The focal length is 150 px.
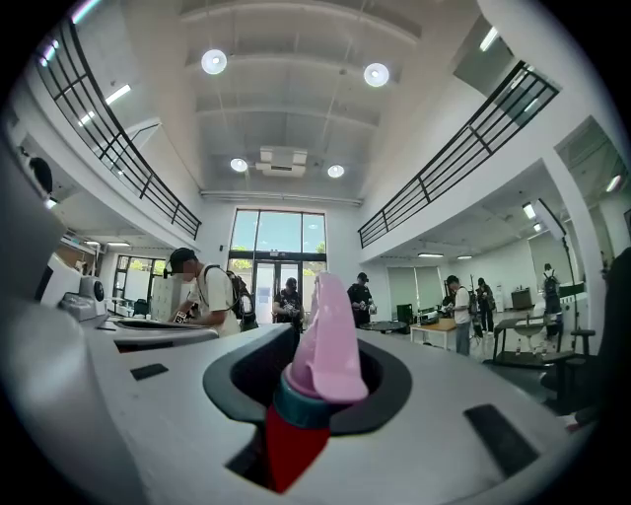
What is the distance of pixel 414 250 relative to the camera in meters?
3.959

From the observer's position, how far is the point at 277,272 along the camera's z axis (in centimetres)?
455.5

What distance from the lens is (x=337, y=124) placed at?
3352mm

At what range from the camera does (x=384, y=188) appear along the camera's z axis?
3.684 m

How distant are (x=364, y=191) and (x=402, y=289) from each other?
367.1 cm

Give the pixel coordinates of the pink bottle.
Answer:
(322, 346)

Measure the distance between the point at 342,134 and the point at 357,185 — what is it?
1872 mm

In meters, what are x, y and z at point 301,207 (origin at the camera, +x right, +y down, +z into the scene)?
(-0.439, -1.489, 5.033)

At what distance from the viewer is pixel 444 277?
16.862 feet

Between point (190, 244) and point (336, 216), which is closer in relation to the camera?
point (190, 244)

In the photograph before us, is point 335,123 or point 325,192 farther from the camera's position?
point 325,192

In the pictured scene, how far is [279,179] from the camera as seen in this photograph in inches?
191.60

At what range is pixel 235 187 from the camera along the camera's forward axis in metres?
4.592

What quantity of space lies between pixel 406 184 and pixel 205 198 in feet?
20.301

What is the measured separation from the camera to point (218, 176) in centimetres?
455.5

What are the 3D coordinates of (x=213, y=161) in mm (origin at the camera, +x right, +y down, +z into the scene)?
(-3358, -2992, 3992)

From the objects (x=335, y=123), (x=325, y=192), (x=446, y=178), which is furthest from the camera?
(x=325, y=192)

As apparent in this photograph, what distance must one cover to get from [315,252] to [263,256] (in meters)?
1.693
